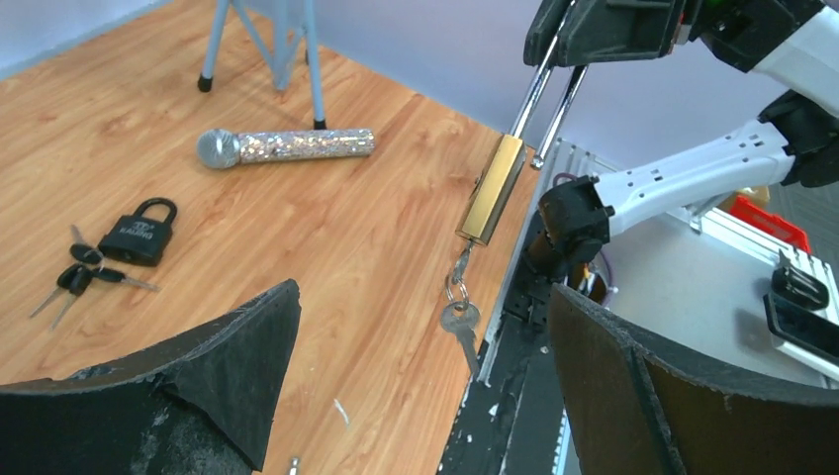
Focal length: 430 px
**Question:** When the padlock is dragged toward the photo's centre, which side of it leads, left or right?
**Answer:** right

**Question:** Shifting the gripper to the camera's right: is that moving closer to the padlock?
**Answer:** no

